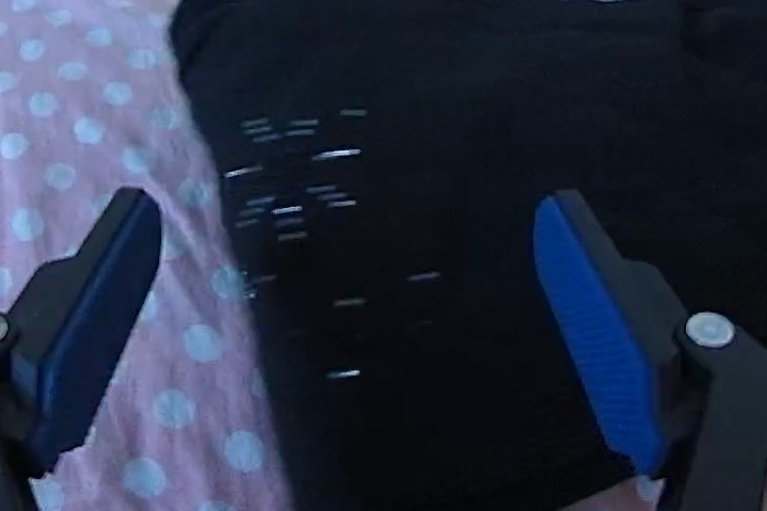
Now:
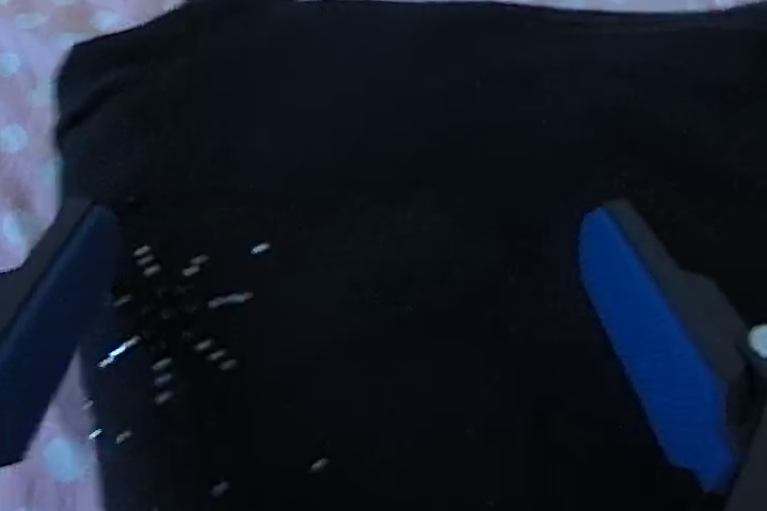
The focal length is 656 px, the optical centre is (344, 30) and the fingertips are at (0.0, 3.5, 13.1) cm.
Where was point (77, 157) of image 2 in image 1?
[197, 89]
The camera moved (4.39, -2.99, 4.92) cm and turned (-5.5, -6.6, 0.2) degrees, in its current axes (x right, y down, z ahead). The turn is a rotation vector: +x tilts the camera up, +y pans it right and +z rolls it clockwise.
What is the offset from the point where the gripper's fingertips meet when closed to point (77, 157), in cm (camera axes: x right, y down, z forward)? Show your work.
In image 1: (197, 89)
Lens distortion: too large to triangulate
Depth ~ 14.3 cm
Right of the camera ~ -6.3 cm
Down from the camera ~ 3.0 cm
From the fingertips = (right, down, depth) - fingertips = (-6.3, 3.0, 14.3) - (0.0, 3.5, 13.1) = (-6.3, -0.5, 1.2) cm
Would closing now pinch that exact spot? no
